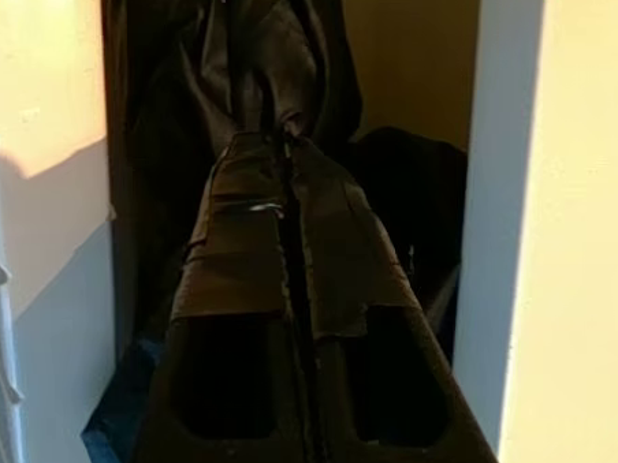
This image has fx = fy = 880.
Query: the camera and the point at (201, 86) less than 8 centimetres apart? Answer yes or no.
Result: no
Query: When you look at this picture and think about how far things are from the camera, which would you say is nearer, the point at (538, 32) or the point at (469, 288)?
Result: the point at (538, 32)
Query: I need to know: is the point at (557, 403) over 26 centimetres from the camera? Answer yes or no.
Result: no
Query: please estimate depth for the point at (518, 426)
Round it. Don't use digits.
Result: nineteen centimetres
Query: What's the depth to the point at (543, 389)? Round it. Don't use digits.
Result: nineteen centimetres
Query: Need depth of the point at (510, 368) from the camera. Round it. Don't use digits.
Result: eighteen centimetres
Query: How far off is the point at (510, 368) from the point at (543, 389)? Round it. Don't use digits.
Result: one centimetre
